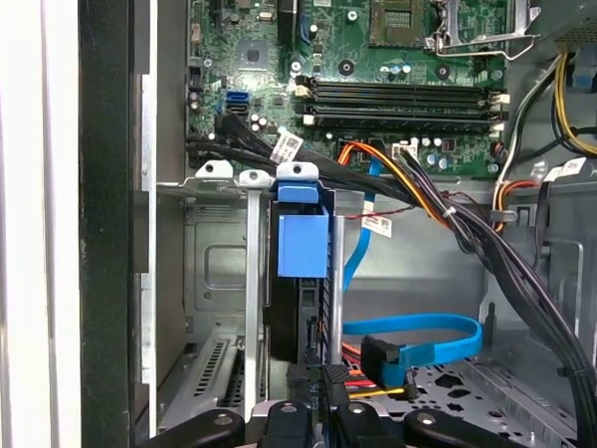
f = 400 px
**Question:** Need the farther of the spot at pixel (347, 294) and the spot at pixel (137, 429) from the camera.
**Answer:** spot at pixel (347, 294)

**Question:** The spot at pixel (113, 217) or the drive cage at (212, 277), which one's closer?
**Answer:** spot at pixel (113, 217)

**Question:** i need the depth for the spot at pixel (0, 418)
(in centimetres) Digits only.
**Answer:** 31.6

